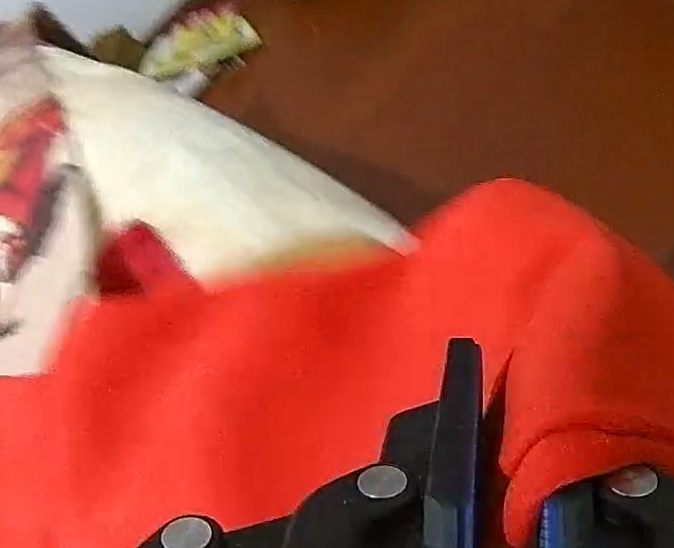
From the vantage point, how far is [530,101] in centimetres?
82.8

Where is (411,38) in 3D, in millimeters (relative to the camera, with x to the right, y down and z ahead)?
(118, -402, 1008)

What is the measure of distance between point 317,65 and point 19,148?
724mm

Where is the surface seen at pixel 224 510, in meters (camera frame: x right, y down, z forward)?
(-0.039, 0.076, 0.189)

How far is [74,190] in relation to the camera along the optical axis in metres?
0.412

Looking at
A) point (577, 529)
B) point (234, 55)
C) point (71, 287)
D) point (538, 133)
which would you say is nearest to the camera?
point (577, 529)

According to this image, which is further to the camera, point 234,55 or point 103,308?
point 234,55

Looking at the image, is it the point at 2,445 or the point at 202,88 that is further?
the point at 202,88

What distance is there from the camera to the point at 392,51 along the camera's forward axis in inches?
40.17

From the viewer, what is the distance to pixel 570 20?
0.842 m

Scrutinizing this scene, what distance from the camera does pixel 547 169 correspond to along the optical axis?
2.545 feet

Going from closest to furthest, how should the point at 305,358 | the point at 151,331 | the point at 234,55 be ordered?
the point at 305,358 < the point at 151,331 < the point at 234,55

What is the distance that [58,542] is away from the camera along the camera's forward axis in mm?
221

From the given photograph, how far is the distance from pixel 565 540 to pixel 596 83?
2.747ft

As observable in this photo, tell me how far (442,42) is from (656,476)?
992 mm

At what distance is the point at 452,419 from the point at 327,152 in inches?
37.05

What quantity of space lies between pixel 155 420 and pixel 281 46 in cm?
109.2

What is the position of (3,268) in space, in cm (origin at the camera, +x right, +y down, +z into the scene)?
(-26.7, 0.3, 44.2)

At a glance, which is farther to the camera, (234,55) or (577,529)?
(234,55)

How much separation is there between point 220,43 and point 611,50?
81.3 cm

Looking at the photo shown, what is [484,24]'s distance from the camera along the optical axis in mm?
933

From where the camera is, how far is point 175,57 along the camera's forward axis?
1287 mm

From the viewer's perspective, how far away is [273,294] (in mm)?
230
